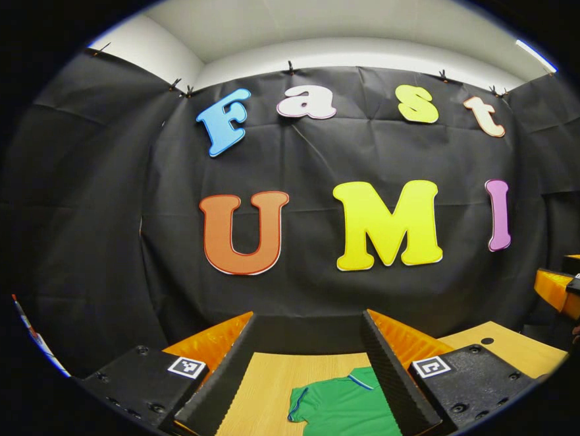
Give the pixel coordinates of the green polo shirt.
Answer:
(347, 417)

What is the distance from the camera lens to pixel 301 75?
778mm

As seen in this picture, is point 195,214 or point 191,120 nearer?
point 195,214

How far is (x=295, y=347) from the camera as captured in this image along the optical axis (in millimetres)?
572

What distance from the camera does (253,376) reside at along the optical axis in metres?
0.432

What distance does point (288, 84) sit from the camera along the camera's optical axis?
780 mm

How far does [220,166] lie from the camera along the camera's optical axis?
2.420ft

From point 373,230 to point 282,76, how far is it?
0.884 meters

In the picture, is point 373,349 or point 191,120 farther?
point 191,120

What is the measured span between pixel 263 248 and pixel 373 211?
0.364m

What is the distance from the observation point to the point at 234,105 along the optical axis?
797 mm

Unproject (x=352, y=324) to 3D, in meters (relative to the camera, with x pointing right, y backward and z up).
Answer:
(0.185, -0.550, -0.371)

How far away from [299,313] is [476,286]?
2.099 ft

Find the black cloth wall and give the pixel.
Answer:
(93, 219)

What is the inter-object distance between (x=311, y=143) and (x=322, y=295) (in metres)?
0.571

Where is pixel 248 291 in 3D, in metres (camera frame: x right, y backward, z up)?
(-0.137, -0.623, -0.263)

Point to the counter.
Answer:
(264,396)

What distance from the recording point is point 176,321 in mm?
612

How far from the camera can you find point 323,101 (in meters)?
0.726

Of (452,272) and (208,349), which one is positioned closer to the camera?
(208,349)
